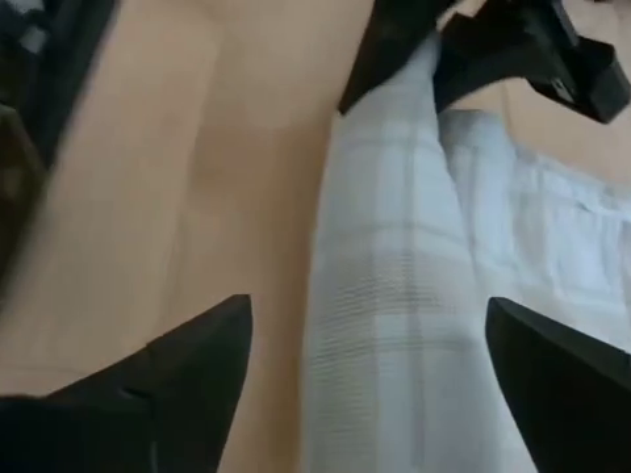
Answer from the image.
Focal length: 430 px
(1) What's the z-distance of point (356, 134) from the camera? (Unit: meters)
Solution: 0.175
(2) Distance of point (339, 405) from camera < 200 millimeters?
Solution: Yep
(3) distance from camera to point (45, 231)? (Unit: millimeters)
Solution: 145
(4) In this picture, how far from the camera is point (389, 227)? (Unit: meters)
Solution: 0.149
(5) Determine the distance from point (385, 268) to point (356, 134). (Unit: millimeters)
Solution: 62
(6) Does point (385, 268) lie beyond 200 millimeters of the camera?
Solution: Nope
